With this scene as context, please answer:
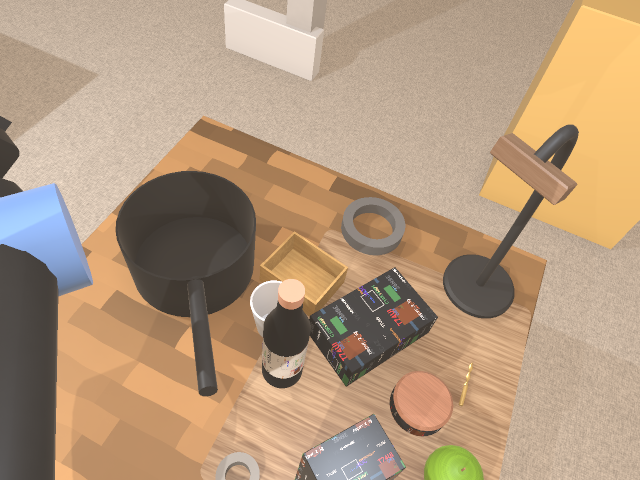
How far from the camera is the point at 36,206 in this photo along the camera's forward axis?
416mm

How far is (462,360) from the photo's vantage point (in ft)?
2.67

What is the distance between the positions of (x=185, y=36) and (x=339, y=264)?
1996 mm

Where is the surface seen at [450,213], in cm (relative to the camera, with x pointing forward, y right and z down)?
(199.2, 49.3, -10.0)

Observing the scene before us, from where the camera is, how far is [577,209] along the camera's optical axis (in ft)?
6.24

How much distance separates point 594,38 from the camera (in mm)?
1460

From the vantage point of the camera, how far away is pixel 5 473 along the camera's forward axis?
282mm

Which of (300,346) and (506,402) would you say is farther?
(506,402)

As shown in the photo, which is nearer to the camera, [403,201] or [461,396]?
[461,396]

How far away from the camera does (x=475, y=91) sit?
243.6 cm

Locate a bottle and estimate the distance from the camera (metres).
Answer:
(286,337), 0.635 metres

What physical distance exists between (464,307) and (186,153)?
579mm

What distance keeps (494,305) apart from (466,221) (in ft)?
3.83

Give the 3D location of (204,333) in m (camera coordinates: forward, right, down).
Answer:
(0.657, -0.144, 0.116)

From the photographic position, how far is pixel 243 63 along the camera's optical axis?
2377 mm

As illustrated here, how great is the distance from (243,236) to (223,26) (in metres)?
1.94

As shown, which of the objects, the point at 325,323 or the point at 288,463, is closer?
the point at 288,463

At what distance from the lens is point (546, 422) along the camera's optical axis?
61.47 inches
